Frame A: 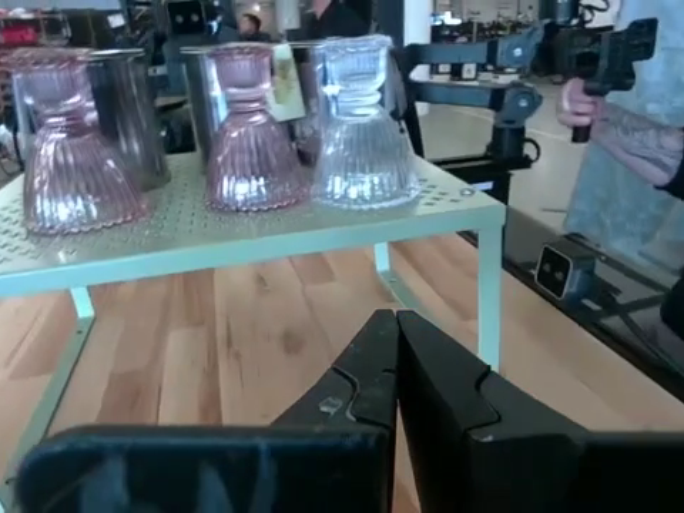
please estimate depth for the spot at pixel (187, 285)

~51.7 cm.

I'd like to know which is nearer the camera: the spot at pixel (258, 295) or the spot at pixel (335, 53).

The spot at pixel (335, 53).

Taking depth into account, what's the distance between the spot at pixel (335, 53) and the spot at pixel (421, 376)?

~23.0 cm.

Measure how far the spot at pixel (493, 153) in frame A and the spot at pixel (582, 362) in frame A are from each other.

~57.7 cm.

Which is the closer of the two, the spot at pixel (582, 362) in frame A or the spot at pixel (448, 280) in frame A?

The spot at pixel (582, 362) in frame A.

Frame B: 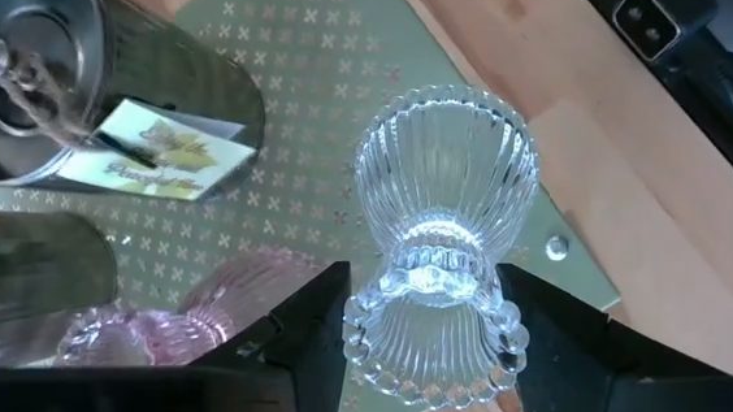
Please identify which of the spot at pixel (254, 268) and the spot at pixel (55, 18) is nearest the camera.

The spot at pixel (55, 18).

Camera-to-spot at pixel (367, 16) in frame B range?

~19.6 cm.

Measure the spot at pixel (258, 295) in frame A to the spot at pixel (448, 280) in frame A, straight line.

~20.5 cm.

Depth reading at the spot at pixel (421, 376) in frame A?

~7.7 cm.

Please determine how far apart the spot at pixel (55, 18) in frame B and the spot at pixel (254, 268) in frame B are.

~11.7 cm.

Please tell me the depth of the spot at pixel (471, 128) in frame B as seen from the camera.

~12.6 cm.

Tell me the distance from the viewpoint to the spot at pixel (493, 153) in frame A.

~85.0 cm.

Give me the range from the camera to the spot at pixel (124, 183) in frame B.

~14.2 cm.

